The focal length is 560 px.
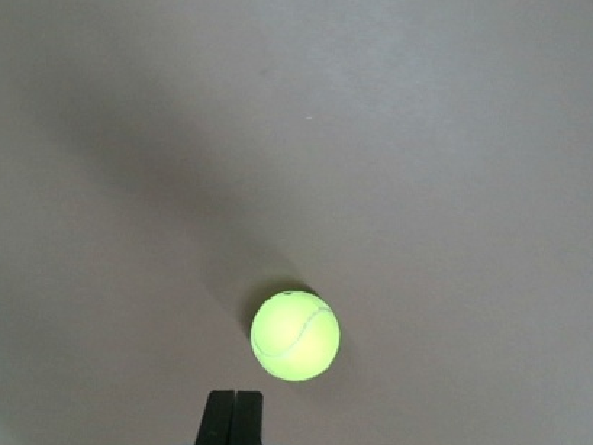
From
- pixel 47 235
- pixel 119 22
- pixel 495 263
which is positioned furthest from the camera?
pixel 495 263

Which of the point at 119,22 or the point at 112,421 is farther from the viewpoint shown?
the point at 112,421

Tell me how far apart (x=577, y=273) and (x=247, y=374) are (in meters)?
0.282

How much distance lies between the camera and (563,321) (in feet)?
1.559

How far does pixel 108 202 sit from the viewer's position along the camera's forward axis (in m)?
0.425

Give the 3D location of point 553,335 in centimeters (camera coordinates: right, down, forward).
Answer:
(21.3, 9.4, 47.8)

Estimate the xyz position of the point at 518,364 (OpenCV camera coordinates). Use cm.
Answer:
(18.6, 12.0, 48.3)

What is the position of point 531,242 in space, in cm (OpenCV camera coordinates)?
(18.6, 1.6, 45.5)

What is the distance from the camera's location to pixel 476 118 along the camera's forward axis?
16.79 inches

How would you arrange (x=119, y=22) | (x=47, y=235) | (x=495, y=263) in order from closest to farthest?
(x=119, y=22) < (x=47, y=235) < (x=495, y=263)

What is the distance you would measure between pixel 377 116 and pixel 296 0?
0.102 metres

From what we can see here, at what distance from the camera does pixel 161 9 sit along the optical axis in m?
0.392

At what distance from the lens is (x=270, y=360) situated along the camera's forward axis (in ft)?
1.351

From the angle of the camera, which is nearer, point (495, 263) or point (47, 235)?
point (47, 235)

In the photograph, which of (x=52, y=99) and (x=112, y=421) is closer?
(x=52, y=99)

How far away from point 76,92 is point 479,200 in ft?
1.037

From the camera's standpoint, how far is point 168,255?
0.439 metres

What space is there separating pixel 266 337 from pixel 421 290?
0.135 metres

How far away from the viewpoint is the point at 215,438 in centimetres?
13.4

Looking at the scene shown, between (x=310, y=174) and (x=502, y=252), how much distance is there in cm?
16.7

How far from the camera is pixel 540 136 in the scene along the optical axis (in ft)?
1.421

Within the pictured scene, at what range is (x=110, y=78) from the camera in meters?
0.402

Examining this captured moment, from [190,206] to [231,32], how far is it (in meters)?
0.133
